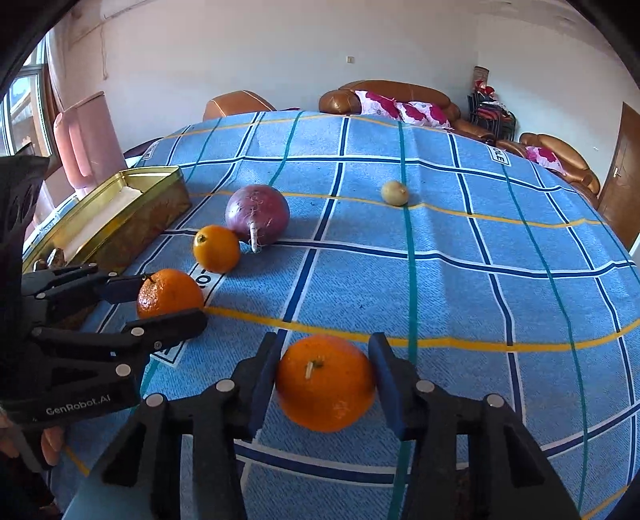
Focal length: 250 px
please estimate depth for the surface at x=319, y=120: 305 millimeters
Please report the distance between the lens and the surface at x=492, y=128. 2391 millimeters
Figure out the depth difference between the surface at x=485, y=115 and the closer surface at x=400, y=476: 2298 millimeters
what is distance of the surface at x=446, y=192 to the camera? 251 millimeters
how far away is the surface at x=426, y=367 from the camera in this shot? 125 millimeters
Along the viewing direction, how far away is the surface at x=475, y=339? 135 millimeters
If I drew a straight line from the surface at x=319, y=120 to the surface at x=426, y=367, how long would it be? 336 millimeters
